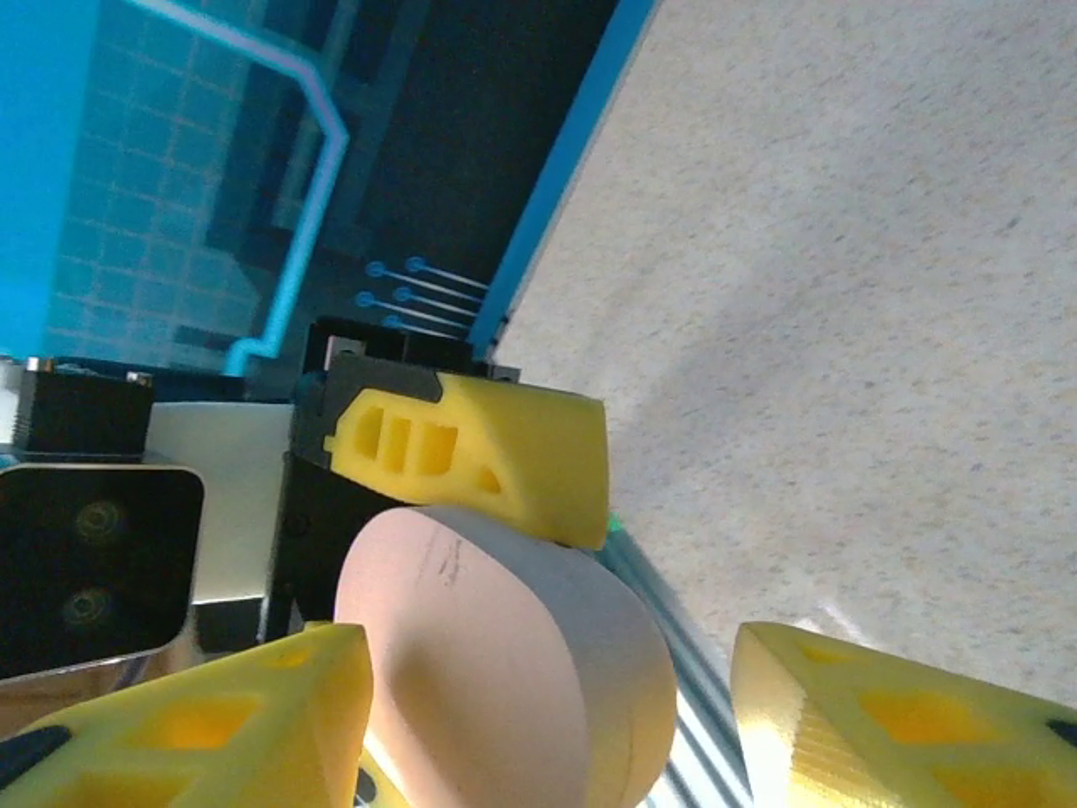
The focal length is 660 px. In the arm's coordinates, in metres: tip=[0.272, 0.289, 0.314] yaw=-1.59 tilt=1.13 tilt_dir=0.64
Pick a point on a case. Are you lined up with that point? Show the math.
Case: at (488, 674)
Spot straight below the gripper: (550, 655)
Offset right in the picture ≈ 0.001 m
Offset up in the picture ≈ -0.002 m
Picture right, in the arm's axes = (cos(yaw), sin(yaw)) = (cos(-1.59), sin(-1.59)) = (-0.019, -1.000)
Picture up, in the arm's axes = (-sin(yaw), cos(yaw)) = (1.000, -0.019)
Move = offset right · picture right + offset up · picture up = 0.001 · (-0.019, -1.000) + (-0.002) · (1.000, -0.019) = (-0.002, -0.001) m
New position = tip + move = (0.272, 0.289) + (-0.002, -0.001) = (0.270, 0.288) m
Length of the move = √((-0.002)² + (-0.001)²) = 0.002 m
Lined up (within 0.02 m)? 0.002 < 0.02, so yes
